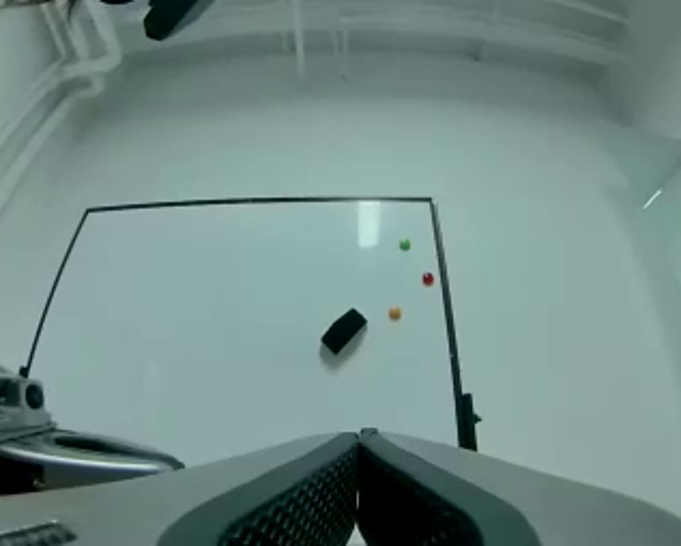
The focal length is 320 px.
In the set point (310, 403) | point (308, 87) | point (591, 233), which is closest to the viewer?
point (310, 403)

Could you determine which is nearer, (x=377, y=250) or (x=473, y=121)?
(x=377, y=250)

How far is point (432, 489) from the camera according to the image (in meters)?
0.070

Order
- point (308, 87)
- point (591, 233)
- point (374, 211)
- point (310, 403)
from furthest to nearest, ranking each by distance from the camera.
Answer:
point (308, 87), point (591, 233), point (374, 211), point (310, 403)

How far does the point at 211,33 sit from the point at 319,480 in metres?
2.264

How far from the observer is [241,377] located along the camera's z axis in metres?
0.694

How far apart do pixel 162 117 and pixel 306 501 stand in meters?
1.990

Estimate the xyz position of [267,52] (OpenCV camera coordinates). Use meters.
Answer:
(-0.497, -1.436, 1.886)

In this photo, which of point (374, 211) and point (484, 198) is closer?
point (374, 211)

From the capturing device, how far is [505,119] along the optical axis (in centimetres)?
159.6

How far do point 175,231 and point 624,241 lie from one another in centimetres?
184.5

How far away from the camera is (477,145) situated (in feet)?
4.870

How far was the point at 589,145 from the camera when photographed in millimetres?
1535

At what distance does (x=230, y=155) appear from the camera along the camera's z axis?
4.617 ft

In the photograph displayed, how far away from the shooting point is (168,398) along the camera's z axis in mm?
675

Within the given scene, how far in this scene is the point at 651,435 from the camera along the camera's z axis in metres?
0.847

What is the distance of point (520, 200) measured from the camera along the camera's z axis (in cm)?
132.4

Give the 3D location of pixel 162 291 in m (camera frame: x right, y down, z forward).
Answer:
(-0.462, 0.048, 0.798)

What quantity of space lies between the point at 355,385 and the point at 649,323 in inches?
52.17

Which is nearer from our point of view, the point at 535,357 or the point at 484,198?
the point at 535,357

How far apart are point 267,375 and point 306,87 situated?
1.607 metres

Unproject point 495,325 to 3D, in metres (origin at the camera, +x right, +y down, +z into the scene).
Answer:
(0.543, 0.188, 1.069)

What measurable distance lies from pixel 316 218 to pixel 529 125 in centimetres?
149.8
